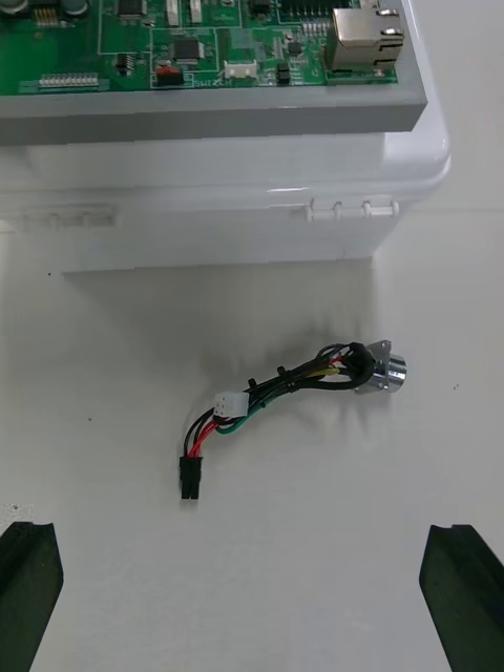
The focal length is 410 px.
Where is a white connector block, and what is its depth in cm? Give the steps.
Location: (223, 404)
Opposite edges: (214, 405), (248, 405)
Size in pixels = 248 − 214 = 34 px
Physical size ≈ 2.1 cm
Depth = focal length × physical size / size in pixels = 410 × 2.1 / 34 = 25.3 cm
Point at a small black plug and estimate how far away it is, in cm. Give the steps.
Location: (189, 469)
Opposite edges: (191, 457), (191, 498)
Size in pixels = 498 − 457 = 41 px
Physical size ≈ 2.5 cm
Depth = focal length × physical size / size in pixels = 410 × 2.5 / 41 = 25.0 cm
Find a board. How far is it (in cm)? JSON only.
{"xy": [34, 53], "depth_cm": 15.9}
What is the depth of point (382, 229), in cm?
25.8
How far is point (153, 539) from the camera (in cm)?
25.5
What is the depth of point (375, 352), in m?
0.265
